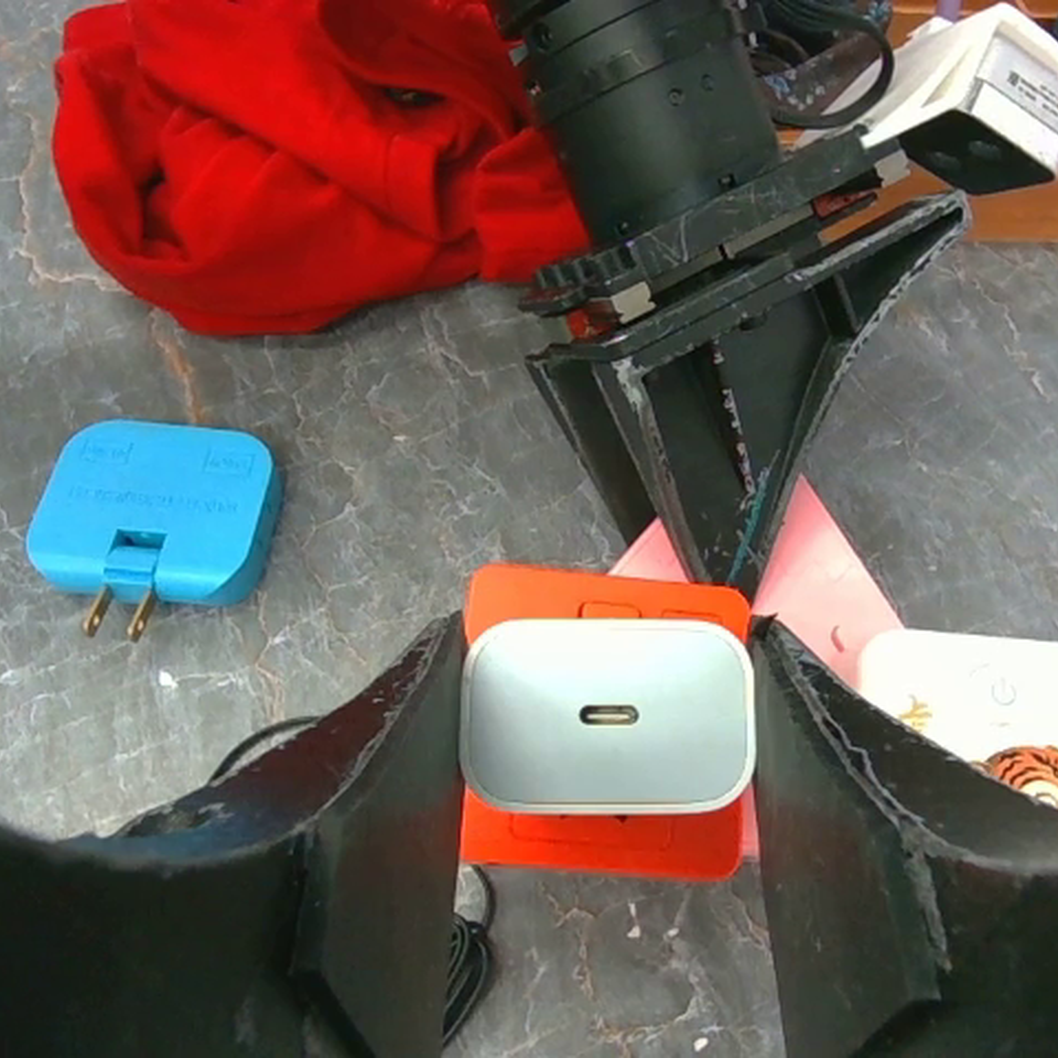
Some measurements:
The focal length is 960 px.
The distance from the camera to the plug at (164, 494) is 11.3 inches.
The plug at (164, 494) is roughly 2.7 inches across.
